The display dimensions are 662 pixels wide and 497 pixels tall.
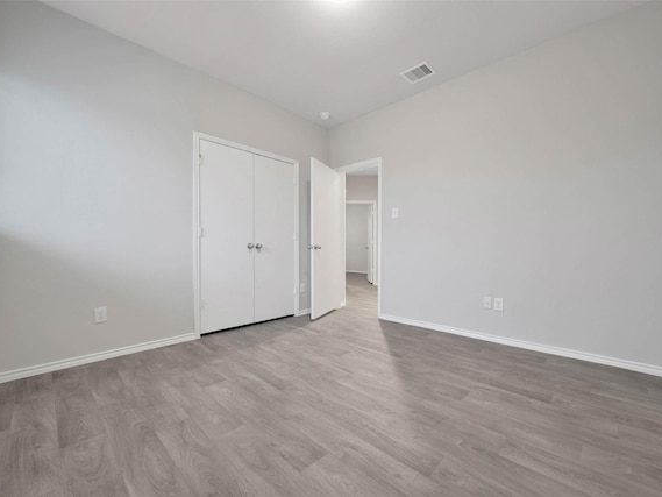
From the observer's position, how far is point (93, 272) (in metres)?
2.26

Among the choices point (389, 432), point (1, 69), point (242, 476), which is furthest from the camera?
point (1, 69)

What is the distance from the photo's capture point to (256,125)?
332 centimetres

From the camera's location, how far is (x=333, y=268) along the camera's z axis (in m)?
3.91

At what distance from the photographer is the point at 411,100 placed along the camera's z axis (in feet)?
10.6

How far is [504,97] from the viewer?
2571 mm

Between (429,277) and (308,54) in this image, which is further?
(429,277)

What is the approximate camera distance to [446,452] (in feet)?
4.02

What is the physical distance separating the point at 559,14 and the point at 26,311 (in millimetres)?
4418

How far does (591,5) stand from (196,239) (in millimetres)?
3716

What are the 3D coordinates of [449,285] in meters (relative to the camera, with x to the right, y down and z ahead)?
(1.27, 0.40, 2.94)

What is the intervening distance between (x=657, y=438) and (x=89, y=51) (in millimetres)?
4365

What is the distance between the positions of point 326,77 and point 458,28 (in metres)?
1.29

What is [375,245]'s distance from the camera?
6.96 meters

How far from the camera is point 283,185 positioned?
359 cm

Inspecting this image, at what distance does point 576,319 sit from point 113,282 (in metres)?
3.80

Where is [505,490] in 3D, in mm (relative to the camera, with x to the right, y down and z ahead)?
(656, 906, 1023)

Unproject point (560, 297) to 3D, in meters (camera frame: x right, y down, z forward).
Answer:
(1.94, 0.41, 2.29)

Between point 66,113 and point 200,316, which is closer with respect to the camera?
point 66,113

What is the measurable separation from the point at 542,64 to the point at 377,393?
3.00 m

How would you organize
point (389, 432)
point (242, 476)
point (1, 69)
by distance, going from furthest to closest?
point (1, 69) > point (389, 432) > point (242, 476)

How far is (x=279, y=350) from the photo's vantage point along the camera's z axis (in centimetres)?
248

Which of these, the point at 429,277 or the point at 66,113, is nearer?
the point at 66,113
